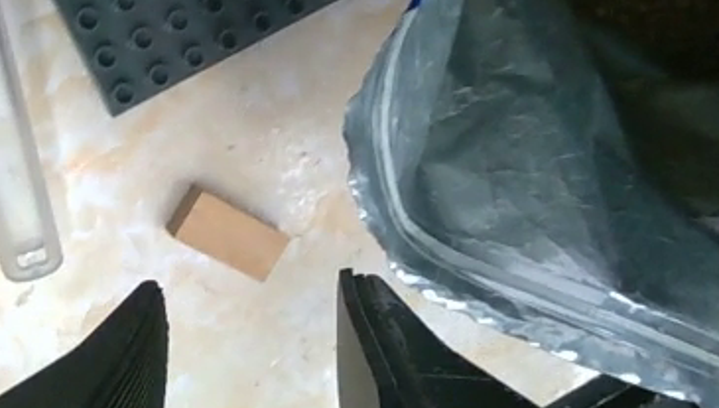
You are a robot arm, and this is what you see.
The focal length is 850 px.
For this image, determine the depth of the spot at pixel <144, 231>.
About 14.2 inches.
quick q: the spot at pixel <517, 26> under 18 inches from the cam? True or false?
True.
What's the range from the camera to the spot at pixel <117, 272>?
Estimated at 14.1 inches.
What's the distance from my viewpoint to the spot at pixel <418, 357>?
4.4 inches.
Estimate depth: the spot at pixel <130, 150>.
The spot at pixel <130, 150> sits about 13.6 inches away.
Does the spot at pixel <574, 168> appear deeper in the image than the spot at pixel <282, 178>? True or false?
False.
